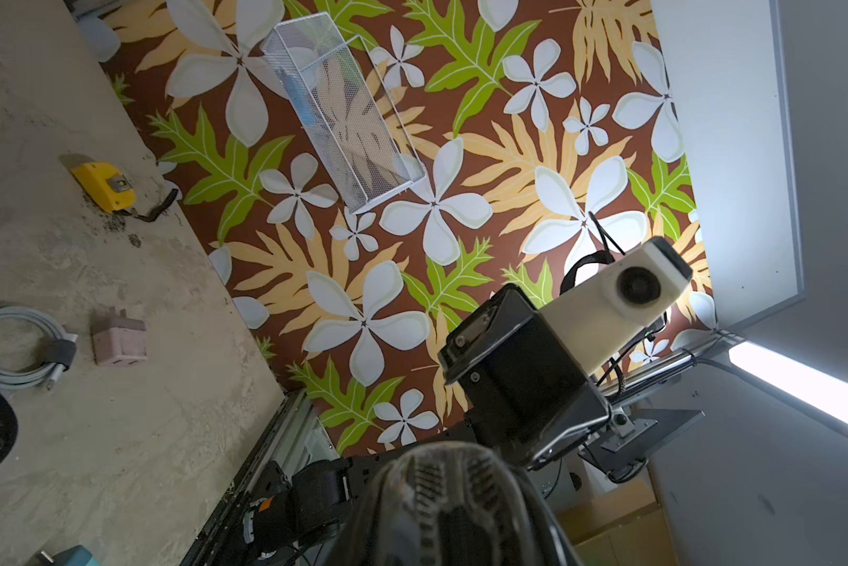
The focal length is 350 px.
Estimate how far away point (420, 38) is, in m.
0.65
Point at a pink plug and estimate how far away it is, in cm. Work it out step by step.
Pixel: (119, 341)
Opposite edges: (117, 314), (120, 362)
Size in pixels = sqrt((120 - 117)^2 + (362 - 314)^2) = 48 px
True size ≈ 5.2 cm
Distance from the camera = focal length * true size / size in pixels = 350 * 5.2 / 48 = 37.9 cm
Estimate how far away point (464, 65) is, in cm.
66.4
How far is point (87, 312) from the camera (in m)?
0.39
